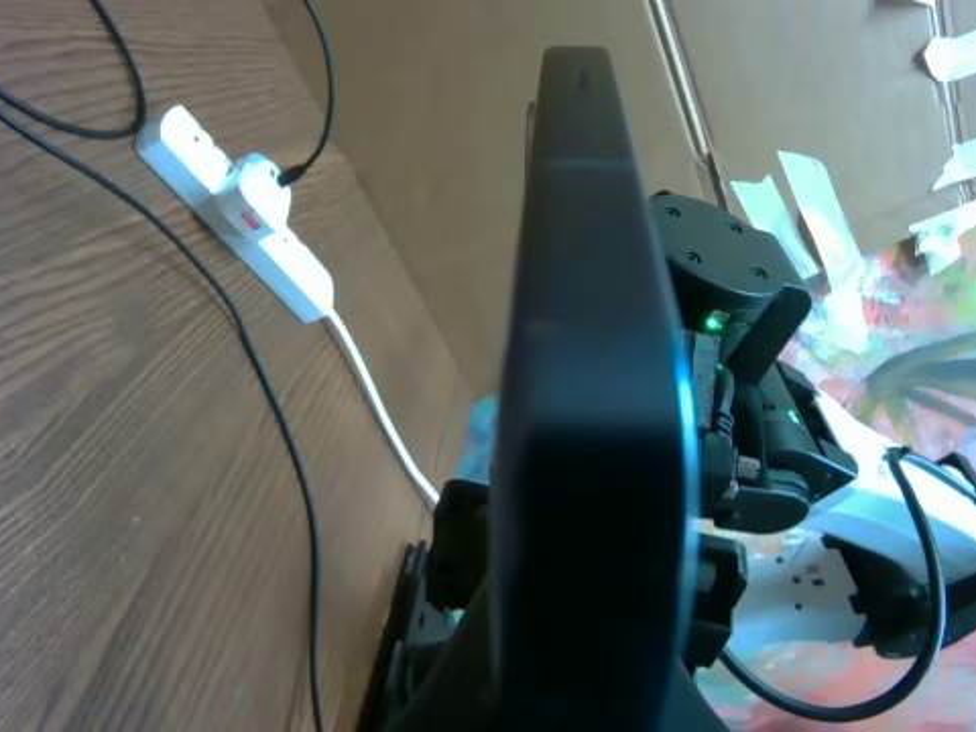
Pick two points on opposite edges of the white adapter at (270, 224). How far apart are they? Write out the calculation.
True span ≈ 19.8 cm
Opposite edges: (163, 115), (332, 288)
Apparent span = √((332 - 163)² + (288 - 115)²) = 242 px
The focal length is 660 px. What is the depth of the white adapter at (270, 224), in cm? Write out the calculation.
Distance from the camera = focal length · true span / apparent span = 660 · 19.8 / 242 = 54.0 cm
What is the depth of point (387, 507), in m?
0.631
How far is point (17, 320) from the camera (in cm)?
33.7
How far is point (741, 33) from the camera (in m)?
0.803
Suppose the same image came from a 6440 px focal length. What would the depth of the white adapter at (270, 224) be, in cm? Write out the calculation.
Distance from the camera = focal length · true span / apparent span = 6440 · 19.8 / 242 = 526.9 cm
